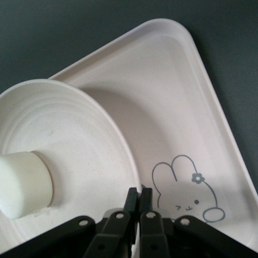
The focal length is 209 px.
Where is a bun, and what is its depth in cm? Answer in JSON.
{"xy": [17, 183], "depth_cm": 16.5}
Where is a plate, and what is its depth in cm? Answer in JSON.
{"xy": [79, 139], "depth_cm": 18.3}
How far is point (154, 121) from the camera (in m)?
0.189
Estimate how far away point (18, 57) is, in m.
0.244
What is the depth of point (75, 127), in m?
0.182
